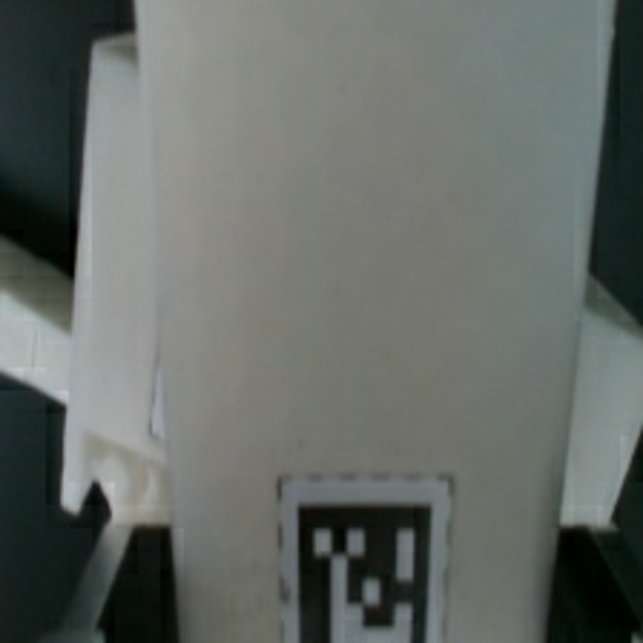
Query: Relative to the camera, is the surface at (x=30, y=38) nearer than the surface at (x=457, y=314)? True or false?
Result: false
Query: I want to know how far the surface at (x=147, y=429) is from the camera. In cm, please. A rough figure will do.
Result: 12 cm
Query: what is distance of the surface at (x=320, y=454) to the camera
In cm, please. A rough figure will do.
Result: 6 cm
